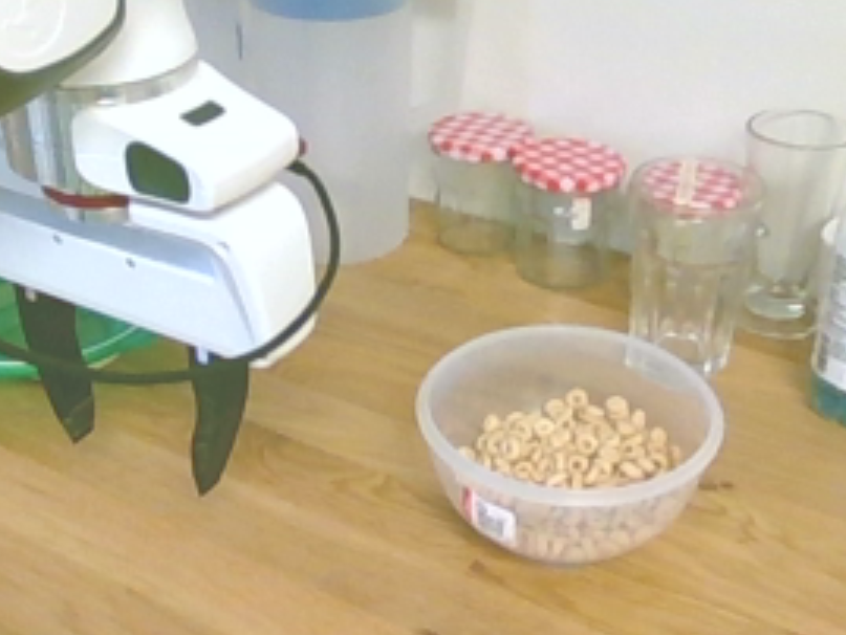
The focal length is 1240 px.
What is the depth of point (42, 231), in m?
0.586
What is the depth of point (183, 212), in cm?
51.8
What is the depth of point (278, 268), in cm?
53.3
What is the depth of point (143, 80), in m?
0.511
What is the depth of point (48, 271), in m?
0.597
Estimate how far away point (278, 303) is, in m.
0.537
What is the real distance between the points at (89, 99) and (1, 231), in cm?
12.8
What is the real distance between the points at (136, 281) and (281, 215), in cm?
8.3
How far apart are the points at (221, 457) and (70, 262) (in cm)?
12.2
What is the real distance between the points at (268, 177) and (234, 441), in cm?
16.0
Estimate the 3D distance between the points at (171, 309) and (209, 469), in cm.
9.5
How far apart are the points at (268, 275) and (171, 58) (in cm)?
10.0
